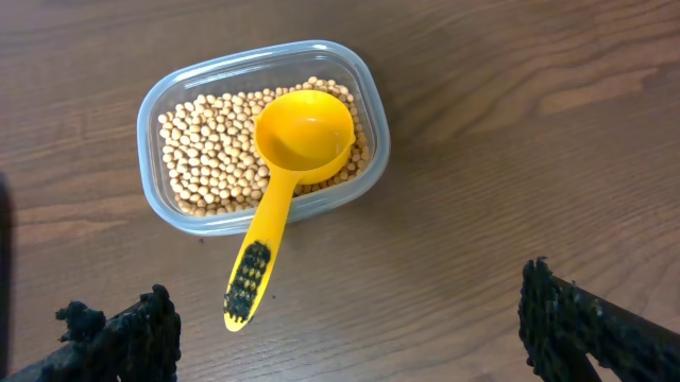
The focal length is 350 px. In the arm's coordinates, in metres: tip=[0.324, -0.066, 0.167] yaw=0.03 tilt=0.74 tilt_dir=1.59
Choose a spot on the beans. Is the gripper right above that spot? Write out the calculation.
Beans: pixel (207, 159)
Where the gripper would land: (336, 307)
Gap right in the picture ~ -0.089 m
Gap up in the picture ~ 0.097 m
Picture right, in the arm's axes = (cos(yaw), sin(yaw)) = (cos(0.03), sin(0.03)) = (1.000, 0.030)
Picture up, in the arm's axes = (-sin(yaw), cos(yaw)) = (-0.030, 1.000)
Move = gap right * picture right + gap up * picture up = -0.089 * (1.000, 0.030) + 0.097 * (-0.030, 1.000) = (-0.092, 0.094) m
Target = tip + move = (0.324, -0.066) + (-0.092, 0.094) = (0.232, 0.028) m
Distance to move = sqrt((-0.092)**2 + 0.094**2) = 0.132 m
Lined up (within 0.02 m)? 0.132 >= 0.02, so no
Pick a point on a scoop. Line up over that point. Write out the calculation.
Scoop: pixel (292, 159)
Where the gripper would land: (336, 307)
Gap right in the picture ~ -0.030 m
Gap up in the picture ~ 0.096 m
Picture right, in the arm's axes = (cos(yaw), sin(yaw)) = (cos(0.03), sin(0.03)) = (1.000, 0.030)
Picture up, in the arm's axes = (-sin(yaw), cos(yaw)) = (-0.030, 1.000)
Move = gap right * picture right + gap up * picture up = -0.030 * (1.000, 0.030) + 0.096 * (-0.030, 1.000) = (-0.033, 0.095) m
Target = tip + move = (0.324, -0.066) + (-0.033, 0.095) = (0.291, 0.029) m
Distance to move = sqrt((-0.033)**2 + 0.095**2) = 0.101 m
Lined up to begin with (within 0.02 m)? 0.101 >= 0.02, so no
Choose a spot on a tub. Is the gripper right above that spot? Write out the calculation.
Tub: pixel (372, 118)
Where the gripper would land: (336, 307)
Gap right in the picture ~ 0.024 m
Gap up in the picture ~ 0.120 m
Picture right, in the arm's axes = (cos(yaw), sin(yaw)) = (cos(0.03), sin(0.03)) = (1.000, 0.030)
Picture up, in the arm's axes = (-sin(yaw), cos(yaw)) = (-0.030, 1.000)
Move = gap right * picture right + gap up * picture up = 0.024 * (1.000, 0.030) + 0.120 * (-0.030, 1.000) = (0.020, 0.121) m
Target = tip + move = (0.324, -0.066) + (0.020, 0.121) = (0.344, 0.055) m
Distance to move = sqrt(0.020**2 + 0.121**2) = 0.123 m
Lined up (within 0.02 m)? 0.123 >= 0.02, so no
